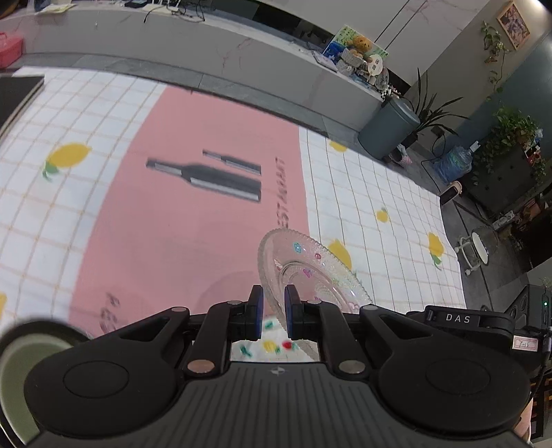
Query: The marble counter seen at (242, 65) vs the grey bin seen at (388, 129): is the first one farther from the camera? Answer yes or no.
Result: no
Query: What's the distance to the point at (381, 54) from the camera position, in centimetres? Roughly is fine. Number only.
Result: 132
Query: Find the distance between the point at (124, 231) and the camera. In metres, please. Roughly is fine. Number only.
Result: 0.26
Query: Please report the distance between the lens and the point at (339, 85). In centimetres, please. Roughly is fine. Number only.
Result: 135
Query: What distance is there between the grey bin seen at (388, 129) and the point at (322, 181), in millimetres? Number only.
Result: 1228
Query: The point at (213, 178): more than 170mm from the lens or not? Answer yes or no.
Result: yes
